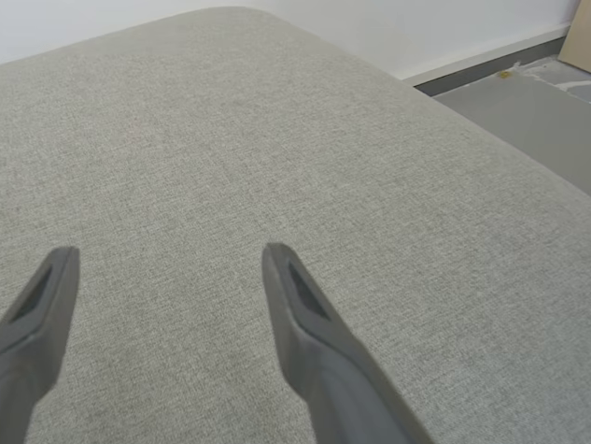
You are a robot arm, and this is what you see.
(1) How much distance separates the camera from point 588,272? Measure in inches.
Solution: 9.4 in.
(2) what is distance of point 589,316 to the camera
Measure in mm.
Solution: 220 mm.
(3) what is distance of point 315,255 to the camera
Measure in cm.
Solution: 22.2 cm.
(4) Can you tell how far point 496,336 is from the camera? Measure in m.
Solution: 0.205 m.
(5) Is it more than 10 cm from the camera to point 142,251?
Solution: Yep.
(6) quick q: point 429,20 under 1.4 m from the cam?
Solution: Yep.
